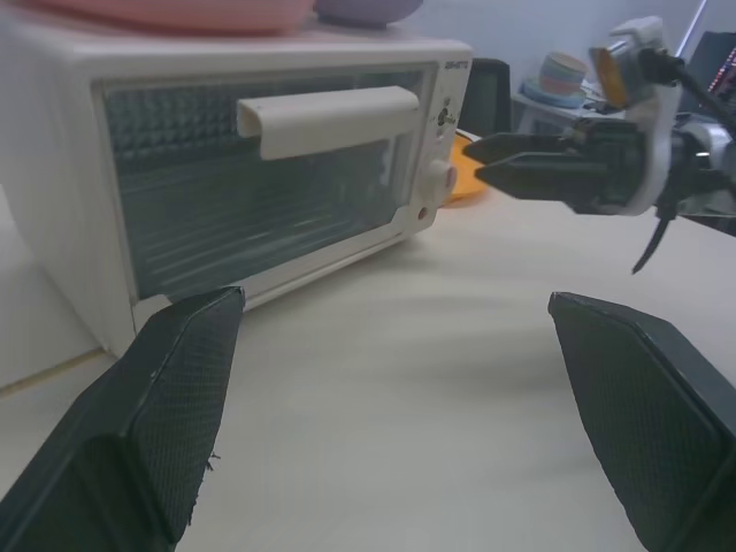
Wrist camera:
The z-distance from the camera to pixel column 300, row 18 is 0.245 m.
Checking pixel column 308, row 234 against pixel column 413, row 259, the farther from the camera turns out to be pixel column 413, row 259.
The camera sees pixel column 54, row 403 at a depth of 0.254 m.
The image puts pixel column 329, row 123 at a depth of 0.242 m.
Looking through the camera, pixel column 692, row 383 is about 0.063 m away.
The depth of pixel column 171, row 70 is 0.194 m.
